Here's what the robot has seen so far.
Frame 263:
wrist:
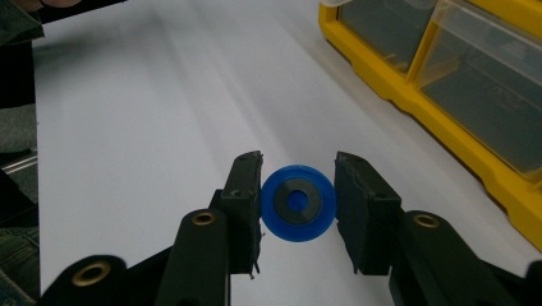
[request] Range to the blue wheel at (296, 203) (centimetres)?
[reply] 8.8 centimeters.
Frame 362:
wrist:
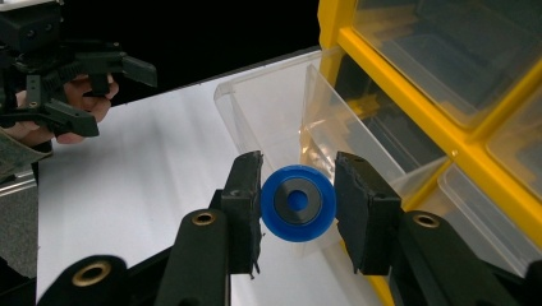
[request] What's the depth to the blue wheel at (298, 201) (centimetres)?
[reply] 8.8 centimeters.
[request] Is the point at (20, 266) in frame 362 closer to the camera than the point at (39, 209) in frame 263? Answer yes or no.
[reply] No.
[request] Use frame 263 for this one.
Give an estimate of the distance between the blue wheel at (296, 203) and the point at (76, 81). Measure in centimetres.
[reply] 35.0 centimeters.
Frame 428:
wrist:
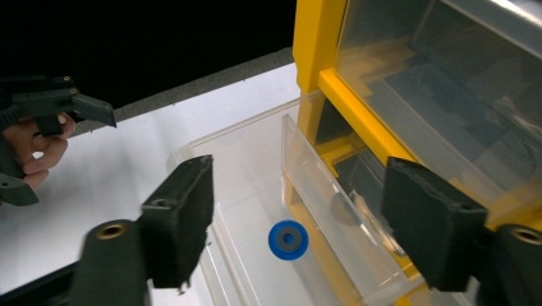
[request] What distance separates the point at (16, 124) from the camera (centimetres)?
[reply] 27.8 centimeters.
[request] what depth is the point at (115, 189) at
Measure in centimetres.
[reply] 36.1 centimeters.
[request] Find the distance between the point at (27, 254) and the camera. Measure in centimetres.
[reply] 31.3 centimeters.
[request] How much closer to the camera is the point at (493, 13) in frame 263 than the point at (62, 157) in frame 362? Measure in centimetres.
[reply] 23.4 centimeters.
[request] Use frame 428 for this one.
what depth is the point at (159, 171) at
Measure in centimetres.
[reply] 37.7 centimeters.
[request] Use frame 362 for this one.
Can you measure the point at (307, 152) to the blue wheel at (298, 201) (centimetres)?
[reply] 16.9 centimeters.
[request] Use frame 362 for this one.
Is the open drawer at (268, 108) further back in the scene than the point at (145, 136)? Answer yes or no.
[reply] No.
